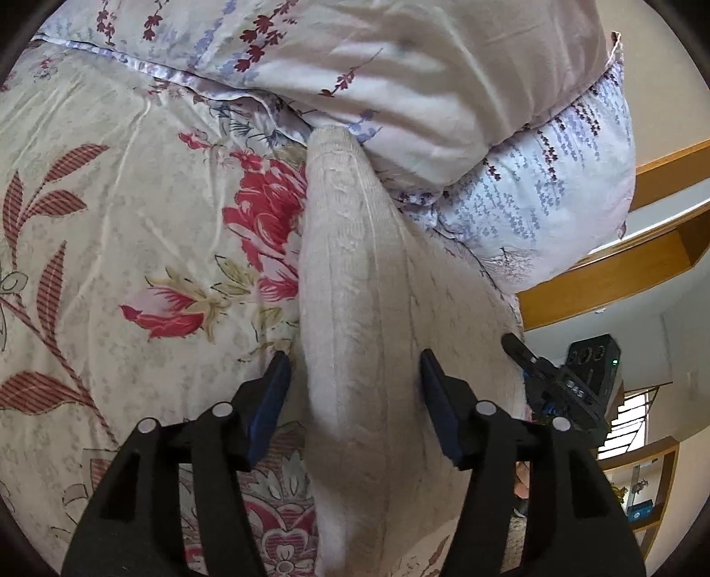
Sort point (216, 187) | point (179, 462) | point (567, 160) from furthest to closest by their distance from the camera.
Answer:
point (567, 160)
point (216, 187)
point (179, 462)

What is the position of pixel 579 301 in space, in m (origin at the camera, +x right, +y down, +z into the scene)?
(1.458, 0.070, 1.313)

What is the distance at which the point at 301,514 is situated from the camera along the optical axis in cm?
9.4

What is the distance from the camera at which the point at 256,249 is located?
0.424 feet

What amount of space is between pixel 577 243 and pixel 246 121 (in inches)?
20.29

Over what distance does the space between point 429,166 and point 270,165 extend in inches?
4.84

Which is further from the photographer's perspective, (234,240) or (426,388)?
(234,240)

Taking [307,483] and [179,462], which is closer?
[179,462]

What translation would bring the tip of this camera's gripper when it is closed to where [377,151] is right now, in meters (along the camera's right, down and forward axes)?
(0.017, -0.132, 0.043)

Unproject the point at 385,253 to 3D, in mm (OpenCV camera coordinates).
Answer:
(13, -15, 111)

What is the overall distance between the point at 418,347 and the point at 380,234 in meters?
0.050

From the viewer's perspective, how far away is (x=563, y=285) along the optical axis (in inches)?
55.24

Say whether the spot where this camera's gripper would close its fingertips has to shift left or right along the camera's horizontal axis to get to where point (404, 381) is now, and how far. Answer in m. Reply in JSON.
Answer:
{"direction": "right", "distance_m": 0.019}

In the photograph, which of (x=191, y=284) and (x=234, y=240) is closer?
(x=191, y=284)

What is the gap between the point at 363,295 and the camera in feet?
0.337

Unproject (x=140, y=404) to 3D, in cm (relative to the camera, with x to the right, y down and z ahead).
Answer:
(-7.7, 4.1, 7.0)

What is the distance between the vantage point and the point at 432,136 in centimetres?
17.2

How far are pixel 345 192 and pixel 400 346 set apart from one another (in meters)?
0.073

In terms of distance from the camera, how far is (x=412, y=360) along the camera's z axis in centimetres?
10.3

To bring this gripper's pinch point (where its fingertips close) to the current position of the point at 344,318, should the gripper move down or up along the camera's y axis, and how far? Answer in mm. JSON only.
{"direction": "up", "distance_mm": 24}

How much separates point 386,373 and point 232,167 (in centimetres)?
13.1

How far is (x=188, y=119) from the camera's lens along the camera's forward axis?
0.112 m

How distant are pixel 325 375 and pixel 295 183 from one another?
123 millimetres

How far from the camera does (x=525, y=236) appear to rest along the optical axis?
0.336 meters

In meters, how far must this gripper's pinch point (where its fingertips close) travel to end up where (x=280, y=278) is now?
0.055

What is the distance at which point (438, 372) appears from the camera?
0.098m

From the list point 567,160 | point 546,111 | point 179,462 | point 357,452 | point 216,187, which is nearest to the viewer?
point 179,462
